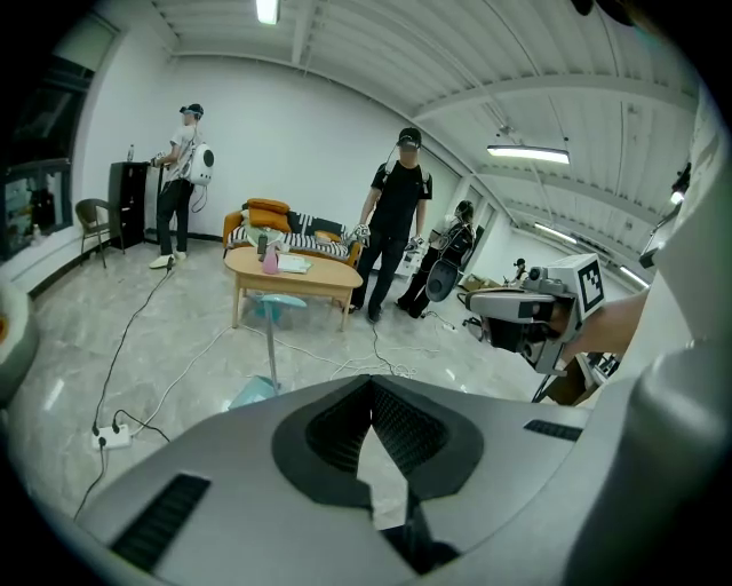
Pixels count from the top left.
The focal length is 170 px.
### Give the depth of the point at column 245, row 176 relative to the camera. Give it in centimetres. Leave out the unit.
183

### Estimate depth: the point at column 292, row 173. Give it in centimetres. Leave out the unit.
208

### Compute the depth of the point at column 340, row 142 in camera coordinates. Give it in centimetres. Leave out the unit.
209

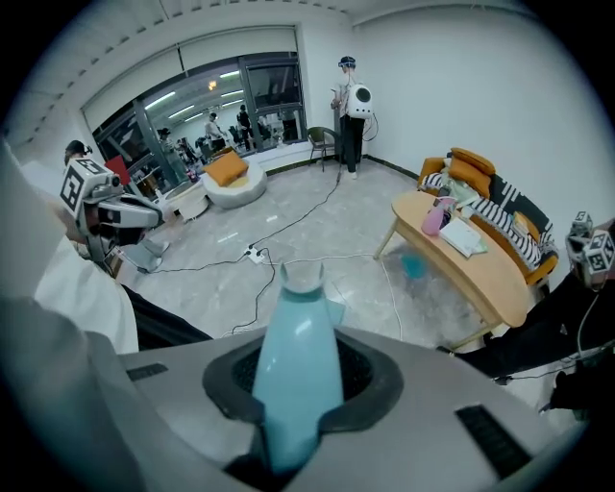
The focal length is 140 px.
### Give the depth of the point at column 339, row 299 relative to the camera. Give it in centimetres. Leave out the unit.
89

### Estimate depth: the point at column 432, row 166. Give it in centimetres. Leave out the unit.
119

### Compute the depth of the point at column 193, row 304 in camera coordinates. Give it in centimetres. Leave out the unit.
95

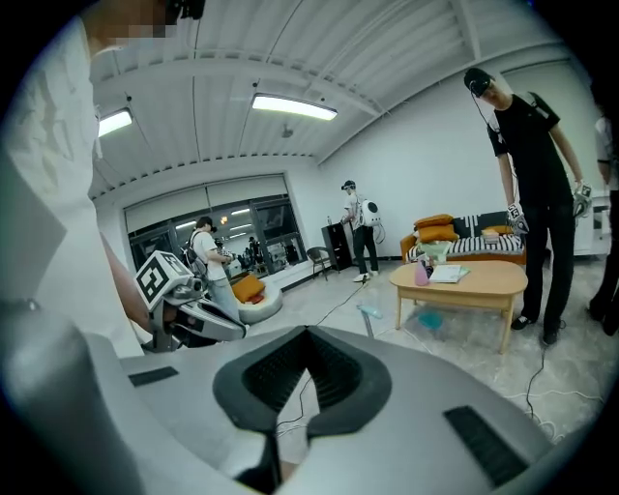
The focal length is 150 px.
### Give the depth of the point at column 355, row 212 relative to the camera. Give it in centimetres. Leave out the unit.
222

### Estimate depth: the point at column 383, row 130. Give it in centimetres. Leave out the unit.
204

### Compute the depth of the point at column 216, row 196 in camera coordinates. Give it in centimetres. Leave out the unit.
246

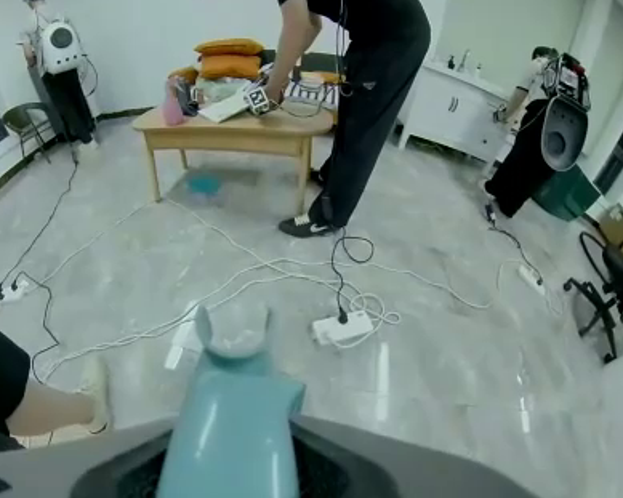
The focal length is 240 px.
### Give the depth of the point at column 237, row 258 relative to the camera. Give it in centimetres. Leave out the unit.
102

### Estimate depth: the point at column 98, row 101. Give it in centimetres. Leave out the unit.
221

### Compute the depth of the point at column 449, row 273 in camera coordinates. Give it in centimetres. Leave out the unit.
122

